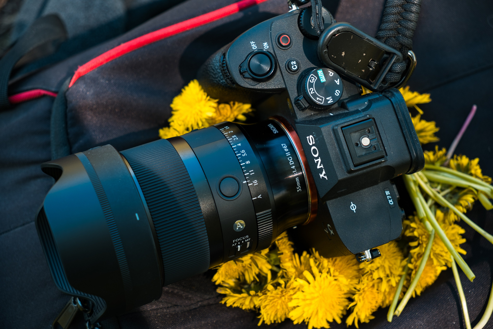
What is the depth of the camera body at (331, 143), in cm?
55.6
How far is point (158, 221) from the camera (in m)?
0.497
